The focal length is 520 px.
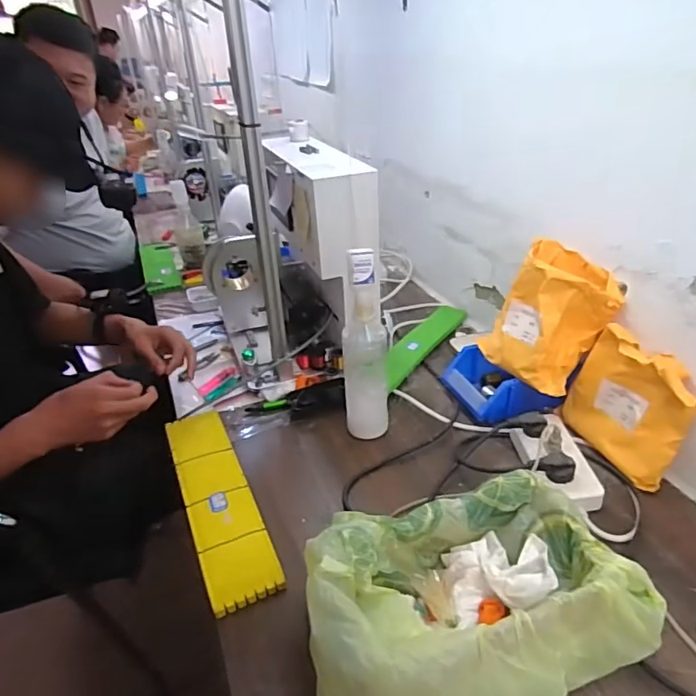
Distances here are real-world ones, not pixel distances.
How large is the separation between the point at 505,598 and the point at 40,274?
1.197m

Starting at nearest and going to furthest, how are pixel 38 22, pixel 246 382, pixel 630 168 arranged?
pixel 630 168
pixel 246 382
pixel 38 22

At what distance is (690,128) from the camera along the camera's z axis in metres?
0.559

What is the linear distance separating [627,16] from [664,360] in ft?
1.318

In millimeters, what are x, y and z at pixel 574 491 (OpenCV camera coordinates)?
(285, 181, 630)

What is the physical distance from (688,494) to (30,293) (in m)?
1.102

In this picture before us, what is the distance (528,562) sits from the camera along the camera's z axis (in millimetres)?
480

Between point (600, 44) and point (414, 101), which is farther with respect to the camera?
point (414, 101)

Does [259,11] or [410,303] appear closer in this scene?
[410,303]

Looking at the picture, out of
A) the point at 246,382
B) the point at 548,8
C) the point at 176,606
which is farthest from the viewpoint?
the point at 176,606

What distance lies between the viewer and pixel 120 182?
73.4 cm

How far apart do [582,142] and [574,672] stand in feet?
2.085

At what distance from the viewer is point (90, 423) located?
2.212 ft

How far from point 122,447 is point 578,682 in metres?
0.763

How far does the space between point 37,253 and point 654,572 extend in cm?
147.5

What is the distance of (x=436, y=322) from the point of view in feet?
3.335

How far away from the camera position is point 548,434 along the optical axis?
2.167 feet

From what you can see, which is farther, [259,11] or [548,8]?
[259,11]

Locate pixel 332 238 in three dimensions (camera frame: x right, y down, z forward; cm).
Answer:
(-2.3, -16.2, 77.7)

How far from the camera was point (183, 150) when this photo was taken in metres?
2.286

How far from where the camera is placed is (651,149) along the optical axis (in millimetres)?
605

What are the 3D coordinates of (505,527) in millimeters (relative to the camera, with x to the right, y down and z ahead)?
(165, 189, 527)

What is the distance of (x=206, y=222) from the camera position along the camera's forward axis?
1.536m
